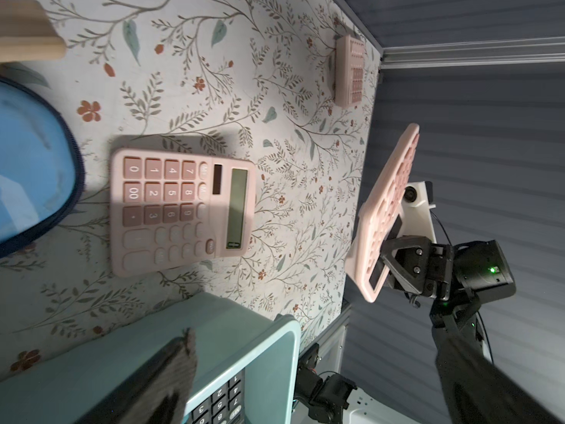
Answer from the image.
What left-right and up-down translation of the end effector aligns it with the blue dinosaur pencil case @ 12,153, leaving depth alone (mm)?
The move is 187 mm to the left and 41 mm up.
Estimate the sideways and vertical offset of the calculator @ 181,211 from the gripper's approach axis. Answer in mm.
To center the calculator @ 181,211 on the tool axis, the gripper moves 140 mm to the left and 45 mm down.
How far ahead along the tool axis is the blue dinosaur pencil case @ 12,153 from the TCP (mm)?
Roughly 94 mm ahead of the tips.
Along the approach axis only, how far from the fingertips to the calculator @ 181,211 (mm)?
Around 181 mm to go.
